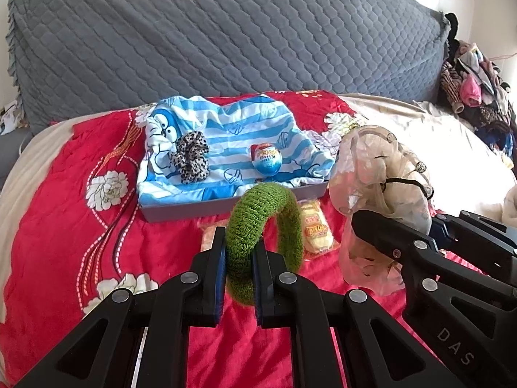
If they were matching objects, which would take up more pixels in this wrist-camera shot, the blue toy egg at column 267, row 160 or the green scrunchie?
The green scrunchie
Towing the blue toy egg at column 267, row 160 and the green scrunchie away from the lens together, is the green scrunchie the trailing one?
Yes
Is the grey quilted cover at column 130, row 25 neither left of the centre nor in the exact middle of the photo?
No
